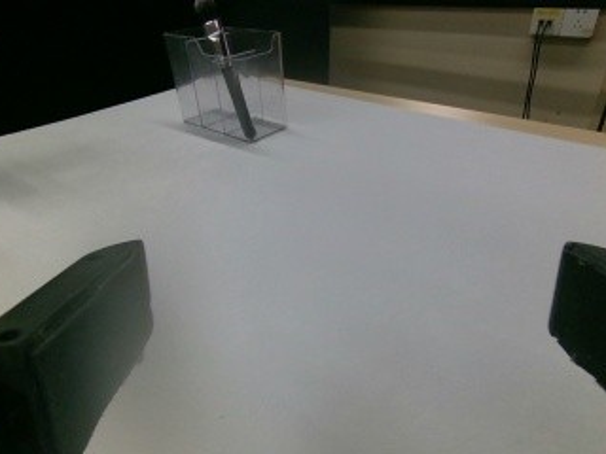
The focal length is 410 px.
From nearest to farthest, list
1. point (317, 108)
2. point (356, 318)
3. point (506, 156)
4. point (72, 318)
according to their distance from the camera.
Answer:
point (72, 318), point (356, 318), point (506, 156), point (317, 108)

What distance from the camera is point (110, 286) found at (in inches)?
2.94

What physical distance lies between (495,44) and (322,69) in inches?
22.39

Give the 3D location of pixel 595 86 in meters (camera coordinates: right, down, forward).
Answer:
(0.885, -0.427, 1.215)

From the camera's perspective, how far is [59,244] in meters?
0.295

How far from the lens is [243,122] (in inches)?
16.77

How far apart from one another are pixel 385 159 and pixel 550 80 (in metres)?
1.211

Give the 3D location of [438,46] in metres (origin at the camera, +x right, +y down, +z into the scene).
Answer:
(0.479, -0.639, 1.434)

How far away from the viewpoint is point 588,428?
0.520 feet

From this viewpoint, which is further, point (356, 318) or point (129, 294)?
point (356, 318)

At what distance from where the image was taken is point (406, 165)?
1.204ft

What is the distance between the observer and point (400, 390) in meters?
0.180

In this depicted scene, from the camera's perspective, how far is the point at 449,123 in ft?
1.464

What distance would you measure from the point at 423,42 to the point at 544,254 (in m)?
1.416

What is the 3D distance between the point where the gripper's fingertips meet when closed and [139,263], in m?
0.052

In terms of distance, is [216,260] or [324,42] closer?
[216,260]

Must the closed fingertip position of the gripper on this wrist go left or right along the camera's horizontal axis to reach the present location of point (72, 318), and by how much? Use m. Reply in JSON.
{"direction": "left", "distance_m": 0.047}

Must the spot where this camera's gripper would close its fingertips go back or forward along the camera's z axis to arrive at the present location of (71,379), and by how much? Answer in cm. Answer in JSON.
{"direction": "back", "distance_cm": 4.9}

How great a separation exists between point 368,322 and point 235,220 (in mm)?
138

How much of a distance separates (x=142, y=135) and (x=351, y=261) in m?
0.332

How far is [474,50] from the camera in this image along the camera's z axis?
4.495 feet

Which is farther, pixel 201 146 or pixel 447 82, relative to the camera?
pixel 447 82

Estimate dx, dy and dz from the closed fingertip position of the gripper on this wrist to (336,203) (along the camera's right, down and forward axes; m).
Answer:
(0.015, -0.025, 0.206)

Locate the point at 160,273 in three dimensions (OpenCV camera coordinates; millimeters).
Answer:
(-90, 29, 262)

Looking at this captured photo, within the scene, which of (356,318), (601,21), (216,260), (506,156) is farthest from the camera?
(601,21)

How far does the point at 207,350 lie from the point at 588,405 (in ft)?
0.561

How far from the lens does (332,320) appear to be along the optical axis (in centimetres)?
21.8
